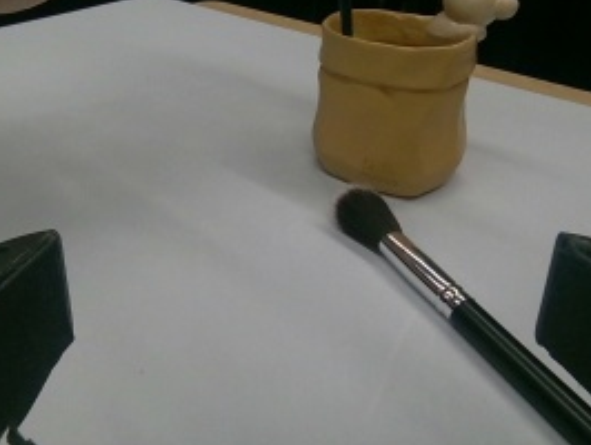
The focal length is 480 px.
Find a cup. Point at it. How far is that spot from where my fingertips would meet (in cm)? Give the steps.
Where the fingertips would meet: at (301, 263), depth ≈ 11.2 cm
Cup: at (389, 130), depth ≈ 23.6 cm
Ahead = object depth - fingertip depth = 23.6 - 11.2 = 12.4 cm
Right of the fingertips ≈ 5.3 cm
Down from the fingertips ≈ -5.8 cm
Distance = sqrt(ahead^2 + right^2 + down^2) = sqrt(12.4^2 + 5.3^2 + (-5.8)^2) = 14.7 cm
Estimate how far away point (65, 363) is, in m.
0.17
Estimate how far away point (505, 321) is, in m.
0.19
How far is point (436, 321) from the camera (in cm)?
19.1
